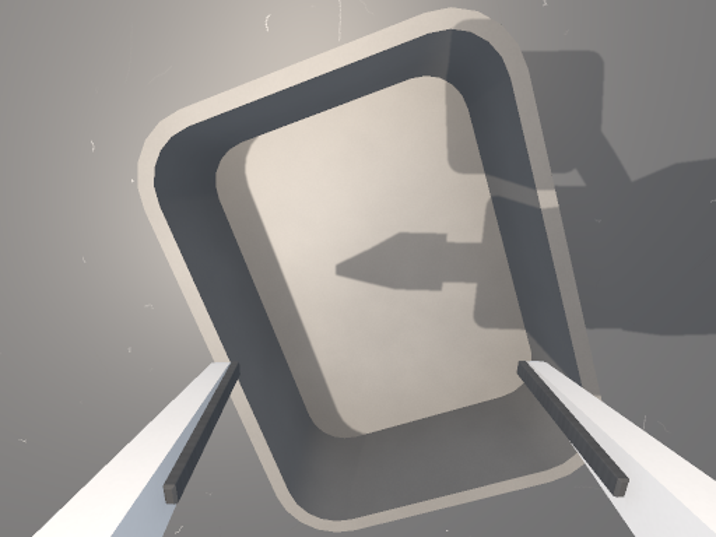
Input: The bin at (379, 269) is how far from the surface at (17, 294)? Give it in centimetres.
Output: 18.7 centimetres
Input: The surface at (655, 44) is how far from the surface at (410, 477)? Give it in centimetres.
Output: 21.1 centimetres
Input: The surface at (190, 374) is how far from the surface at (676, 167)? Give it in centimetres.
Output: 25.5 centimetres
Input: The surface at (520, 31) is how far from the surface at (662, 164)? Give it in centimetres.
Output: 8.7 centimetres
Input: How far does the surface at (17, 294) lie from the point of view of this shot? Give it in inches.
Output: 7.5 inches
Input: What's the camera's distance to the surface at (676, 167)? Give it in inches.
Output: 6.6 inches
